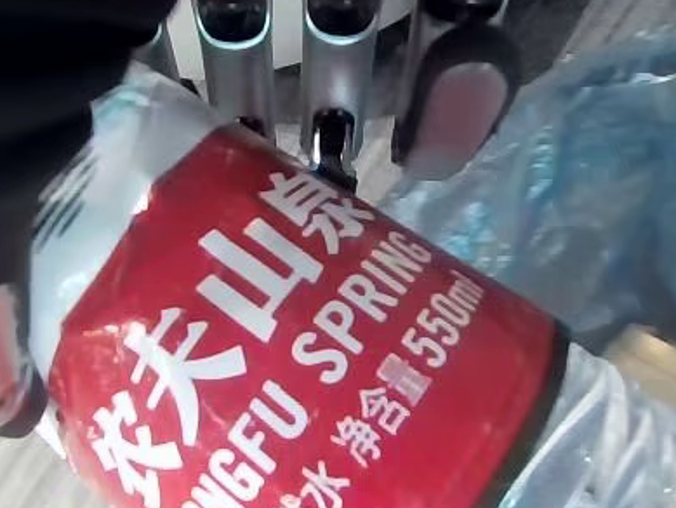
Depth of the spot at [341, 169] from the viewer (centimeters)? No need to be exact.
14
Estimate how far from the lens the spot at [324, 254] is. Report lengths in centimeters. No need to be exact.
8
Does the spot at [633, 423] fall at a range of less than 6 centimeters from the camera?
No.
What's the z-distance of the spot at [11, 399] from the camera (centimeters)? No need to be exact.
8
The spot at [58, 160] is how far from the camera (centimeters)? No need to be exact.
6
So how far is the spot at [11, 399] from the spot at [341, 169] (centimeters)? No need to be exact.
9
